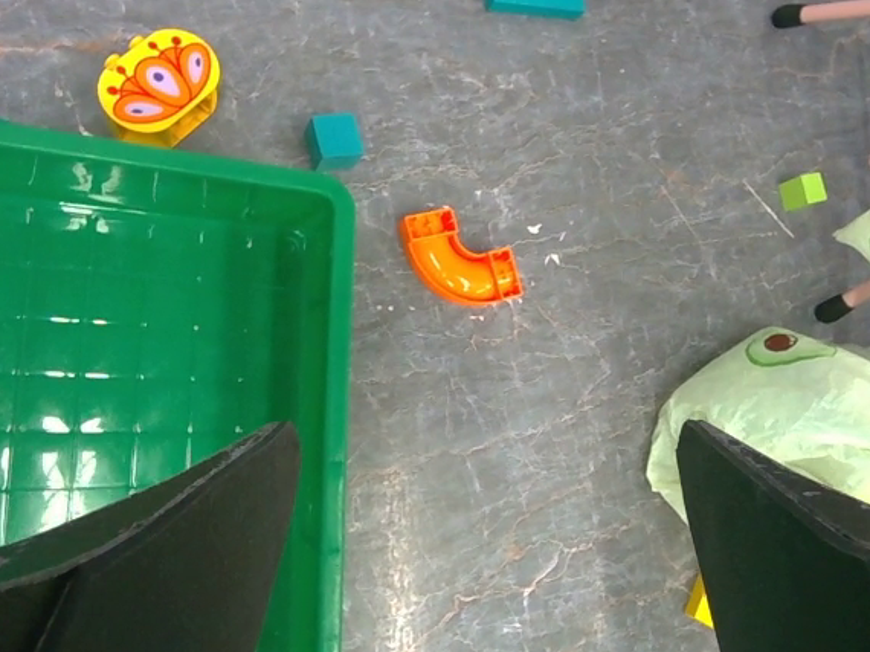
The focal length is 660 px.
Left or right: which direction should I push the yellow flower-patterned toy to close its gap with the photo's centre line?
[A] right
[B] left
A
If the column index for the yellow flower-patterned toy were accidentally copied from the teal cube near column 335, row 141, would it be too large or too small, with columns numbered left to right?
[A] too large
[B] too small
A
